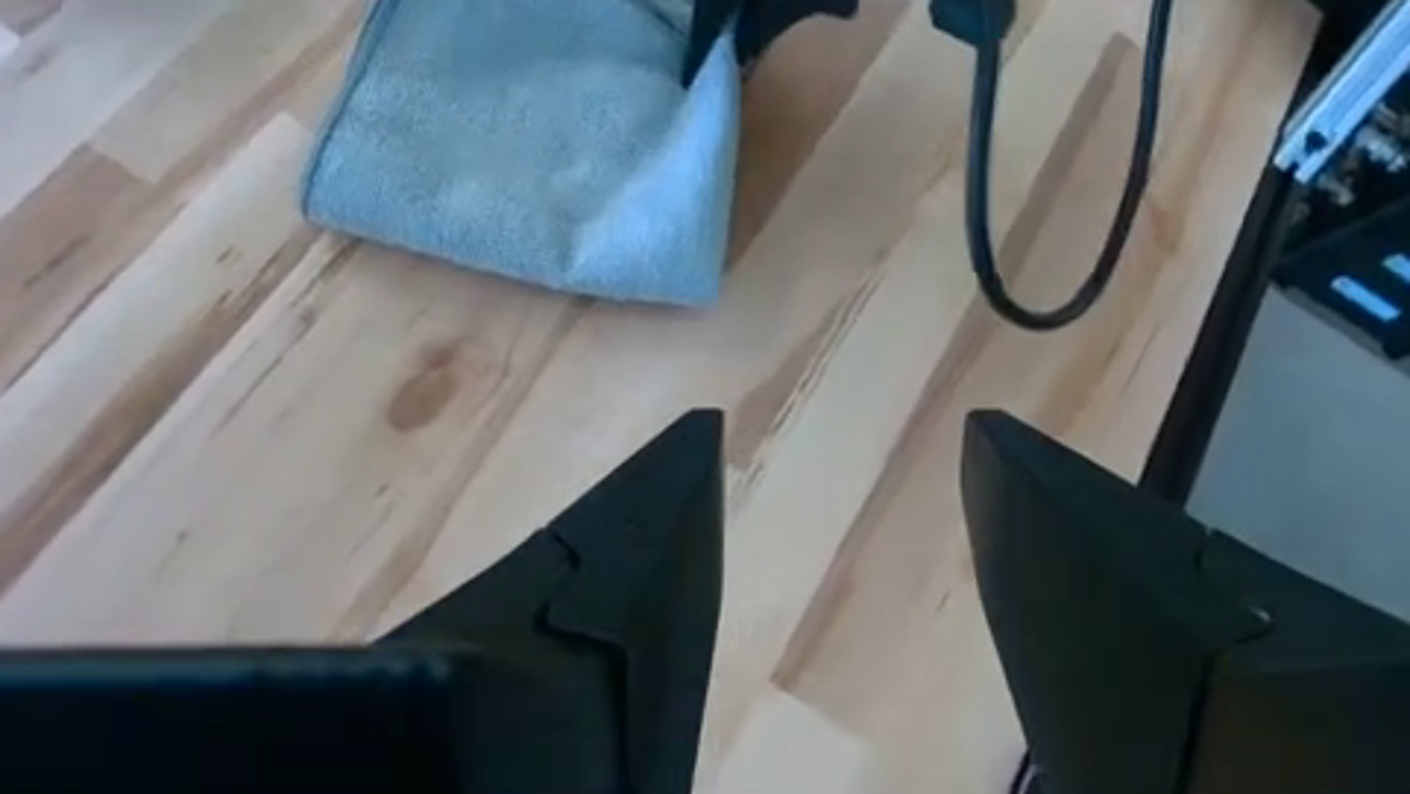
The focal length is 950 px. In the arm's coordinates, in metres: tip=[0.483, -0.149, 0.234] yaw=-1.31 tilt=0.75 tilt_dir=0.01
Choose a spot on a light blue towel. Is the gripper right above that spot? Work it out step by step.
Light blue towel: pixel (526, 156)
Where the gripper would land: (647, 594)
Error right in the picture ≈ -0.055 m
Error up in the picture ≈ 0.160 m
Picture right, in the arm's axes = (cos(yaw), sin(yaw)) = (cos(-1.31), sin(-1.31)) = (0.258, -0.966)
Picture up, in the arm's axes = (-sin(yaw), cos(yaw)) = (0.966, 0.258)
Move = error right × picture right + error up × picture up = -0.055 × (0.258, -0.966) + 0.160 × (0.966, 0.258) = (0.140, 0.094) m
New position = tip + move = (0.483, -0.149) + (0.140, 0.094) = (0.623, -0.055) m
Length of the move = √(0.140² + 0.094²) = 0.169 m
Lined up (within 0.02 m)? 0.169 ≥ 0.02, so no
